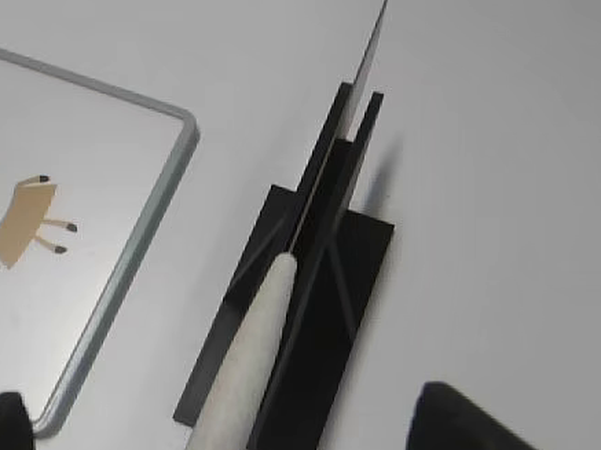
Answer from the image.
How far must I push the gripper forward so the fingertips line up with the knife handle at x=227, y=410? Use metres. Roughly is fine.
0.09 m.
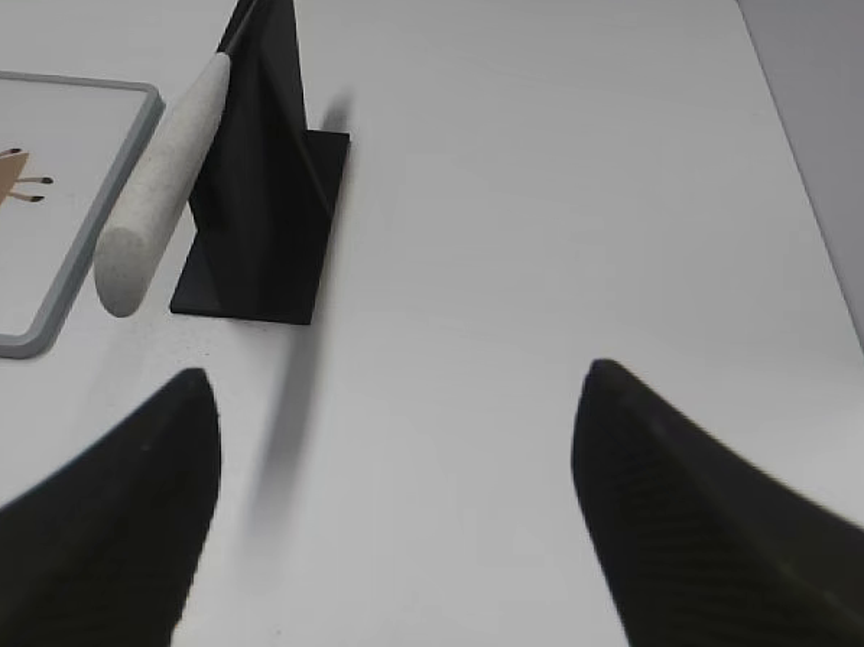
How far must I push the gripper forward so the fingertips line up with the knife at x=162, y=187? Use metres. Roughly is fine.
0.14 m.
